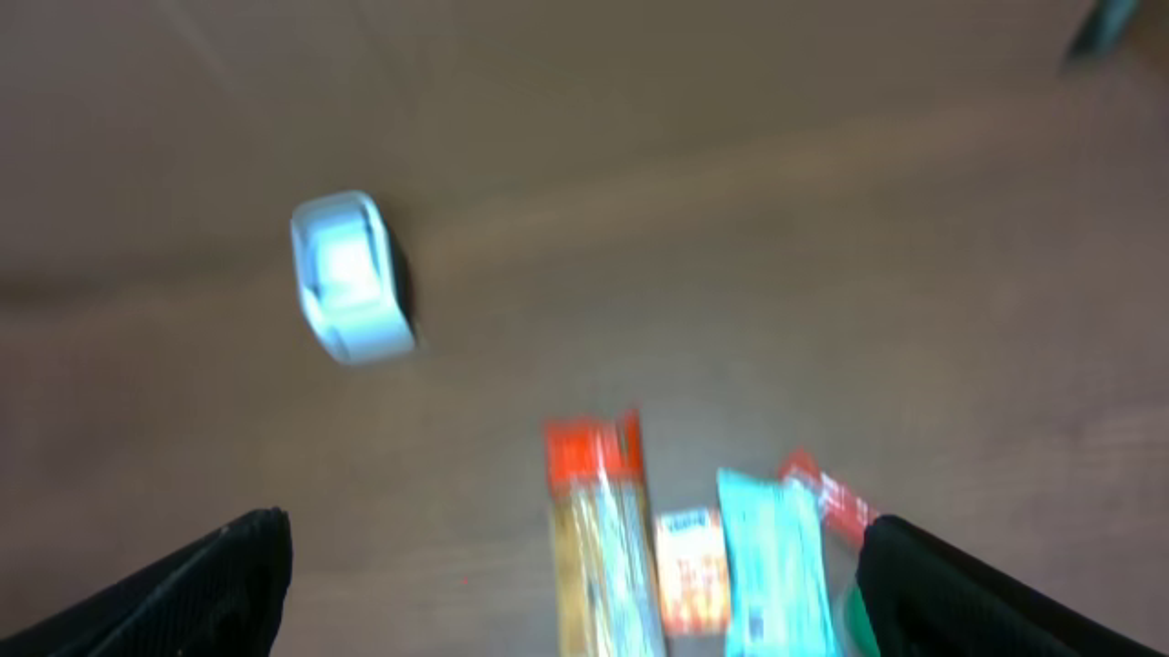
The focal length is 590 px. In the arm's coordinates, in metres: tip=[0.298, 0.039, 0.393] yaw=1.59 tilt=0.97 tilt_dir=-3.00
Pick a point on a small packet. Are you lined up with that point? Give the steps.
Small packet: pixel (687, 531)
Going straight down, the gripper lands at: (677, 644)
Offset right in the image ≈ 0.015 m
Offset up in the image ≈ 0.079 m
Image right, in the arm's axes = (cos(yaw), sin(yaw)) = (cos(1.59), sin(1.59)) = (-0.019, 1.000)
Image up, in the arm's axes = (-sin(yaw), cos(yaw)) = (-1.000, -0.019)
Move = offset right × image right + offset up × image up = 0.015 × (-0.019, 1.000) + 0.079 × (-1.000, -0.019) = (-0.079, 0.013) m
Goal = tip + move = (0.298, 0.039) + (-0.079, 0.013) = (0.219, 0.052) m
Distance to move = √((-0.079)² + 0.013²) = 0.080 m
Lined up (within 0.02 m)? 0.080 ≥ 0.02, so no
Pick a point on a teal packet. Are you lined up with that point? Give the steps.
Teal packet: pixel (780, 612)
Going straight down, the gripper lands at: (677, 644)
Offset right in the image ≈ 0.074 m
Offset up in the image ≈ 0.020 m
Image right, in the arm's axes = (cos(yaw), sin(yaw)) = (cos(1.59), sin(1.59)) = (-0.019, 1.000)
Image up, in the arm's axes = (-sin(yaw), cos(yaw)) = (-1.000, -0.019)
Move = offset right × image right + offset up × image up = 0.074 × (-0.019, 1.000) + 0.020 × (-1.000, -0.019) = (-0.021, 0.074) m
Goal = tip + move = (0.298, 0.039) + (-0.021, 0.074) = (0.277, 0.113) m
Distance to move = √((-0.021)² + 0.074²) = 0.077 m
Lined up (within 0.02 m)? 0.077 ≥ 0.02, so no
